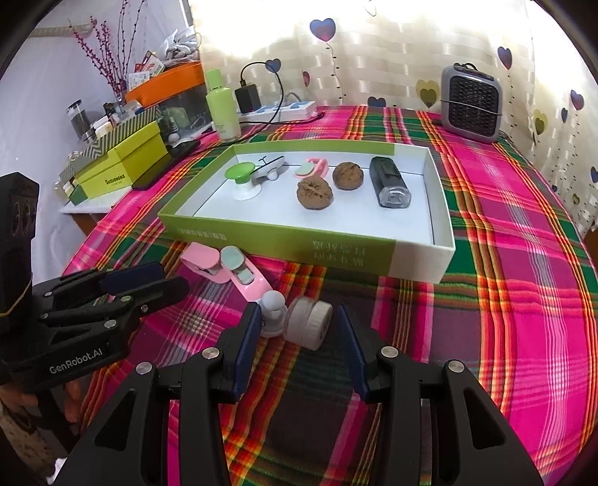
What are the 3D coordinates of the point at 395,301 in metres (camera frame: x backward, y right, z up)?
(-0.133, 0.062, -0.032)

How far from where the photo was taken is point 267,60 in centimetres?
45.6

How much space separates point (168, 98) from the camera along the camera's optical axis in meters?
0.439

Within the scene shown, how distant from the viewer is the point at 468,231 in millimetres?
155

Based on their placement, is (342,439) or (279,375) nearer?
(342,439)

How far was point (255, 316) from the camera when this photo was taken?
3.91 inches

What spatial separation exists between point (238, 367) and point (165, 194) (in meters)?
0.319

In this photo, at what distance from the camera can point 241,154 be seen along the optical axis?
0.278 metres

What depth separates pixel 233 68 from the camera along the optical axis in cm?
48.1

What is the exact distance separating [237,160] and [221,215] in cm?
10.6

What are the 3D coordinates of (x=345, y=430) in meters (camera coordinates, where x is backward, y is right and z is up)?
(-0.089, 0.025, -0.091)

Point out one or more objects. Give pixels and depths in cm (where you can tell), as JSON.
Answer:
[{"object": "grey roller", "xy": [308, 322], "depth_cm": 11.0}, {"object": "plaid-covered bench", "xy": [505, 299]}]

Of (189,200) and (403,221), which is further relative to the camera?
(189,200)

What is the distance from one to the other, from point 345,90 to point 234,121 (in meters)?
0.291

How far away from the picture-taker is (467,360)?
0.095 m

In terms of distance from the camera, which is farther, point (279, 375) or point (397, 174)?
point (397, 174)

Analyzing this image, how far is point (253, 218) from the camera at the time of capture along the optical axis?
212 millimetres

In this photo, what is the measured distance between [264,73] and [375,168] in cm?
52.7
